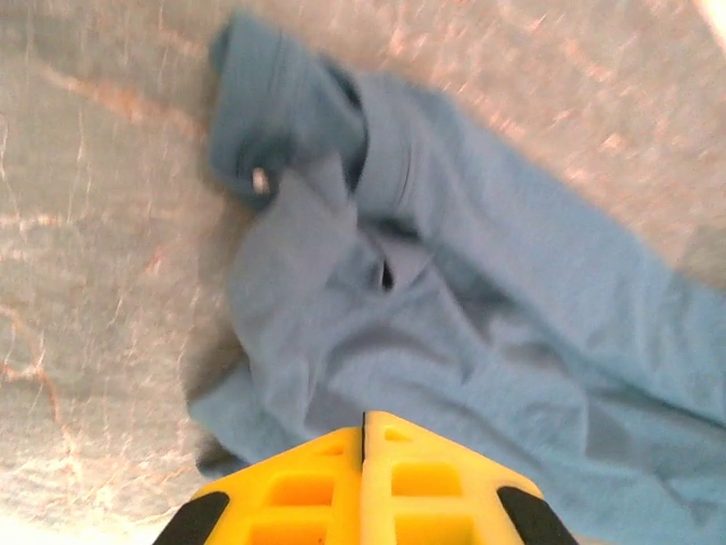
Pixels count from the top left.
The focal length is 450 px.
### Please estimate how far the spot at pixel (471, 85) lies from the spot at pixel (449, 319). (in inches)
Around 5.0 inches.

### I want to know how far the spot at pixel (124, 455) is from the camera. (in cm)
Around 17.1 centimeters.

